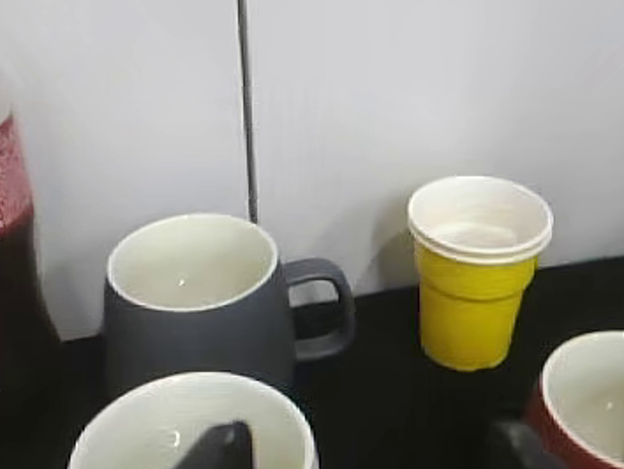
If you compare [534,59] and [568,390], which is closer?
[568,390]

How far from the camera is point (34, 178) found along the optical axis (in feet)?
1.366

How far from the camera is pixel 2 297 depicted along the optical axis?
377mm

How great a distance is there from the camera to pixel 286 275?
0.404m

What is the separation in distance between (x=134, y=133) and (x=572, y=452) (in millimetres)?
246

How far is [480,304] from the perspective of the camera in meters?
0.410

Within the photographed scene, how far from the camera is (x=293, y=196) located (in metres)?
0.454

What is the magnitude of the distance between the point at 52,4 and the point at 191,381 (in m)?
0.177

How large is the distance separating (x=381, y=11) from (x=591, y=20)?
4.52 inches

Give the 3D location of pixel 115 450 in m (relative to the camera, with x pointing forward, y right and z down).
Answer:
(0.298, -0.067, 0.074)

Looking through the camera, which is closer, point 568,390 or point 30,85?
point 568,390

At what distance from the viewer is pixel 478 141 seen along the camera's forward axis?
1.525ft

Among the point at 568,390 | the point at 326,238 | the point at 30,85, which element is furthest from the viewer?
the point at 326,238

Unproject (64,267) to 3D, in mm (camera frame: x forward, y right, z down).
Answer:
(443, -125, 17)

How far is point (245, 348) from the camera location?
1.220 feet

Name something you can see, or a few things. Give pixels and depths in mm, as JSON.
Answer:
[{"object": "white cup", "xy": [131, 452], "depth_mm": 302}]

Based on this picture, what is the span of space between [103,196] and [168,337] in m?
0.101

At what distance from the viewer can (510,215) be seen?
1.428 feet
